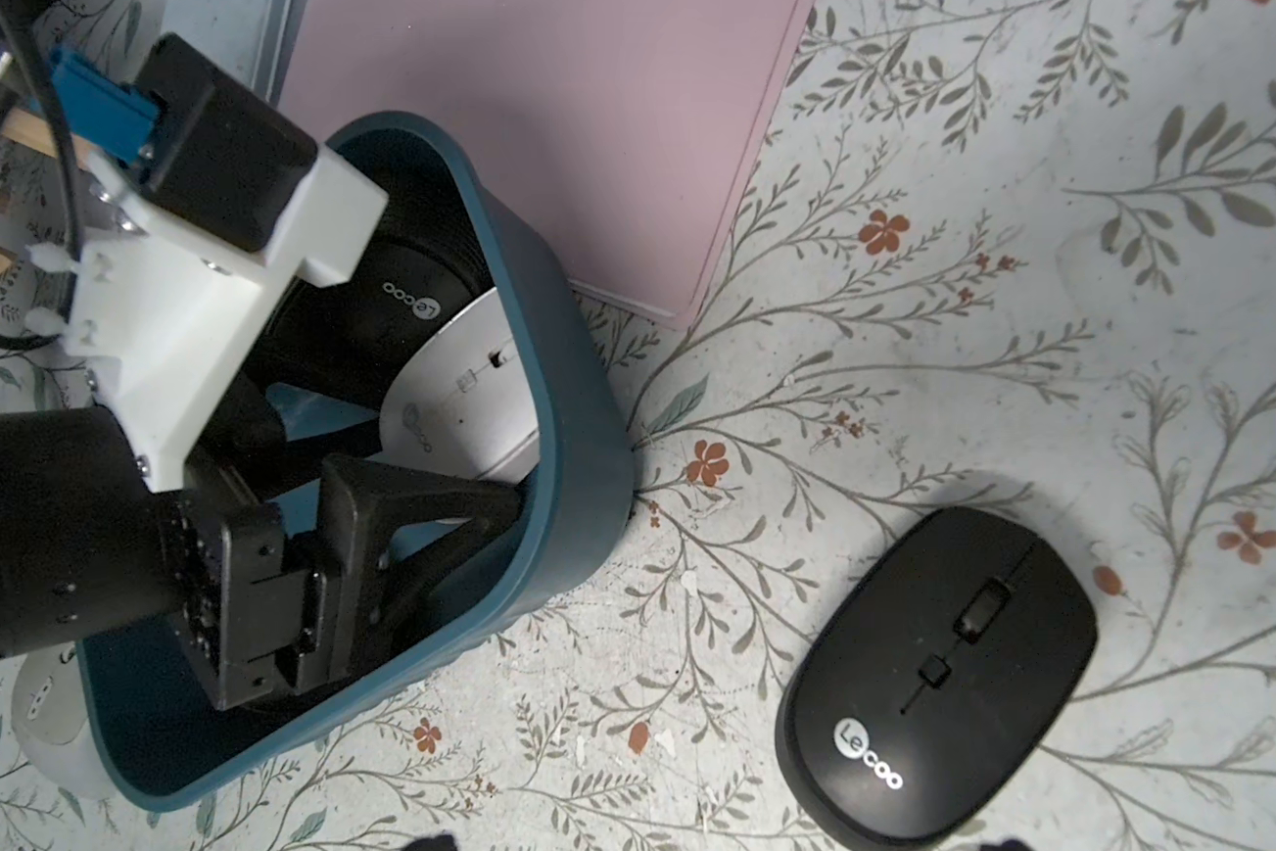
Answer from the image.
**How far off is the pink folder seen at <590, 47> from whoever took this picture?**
25.4 cm

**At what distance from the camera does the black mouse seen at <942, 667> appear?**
17.0 cm

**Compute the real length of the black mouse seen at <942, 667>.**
9.3 cm

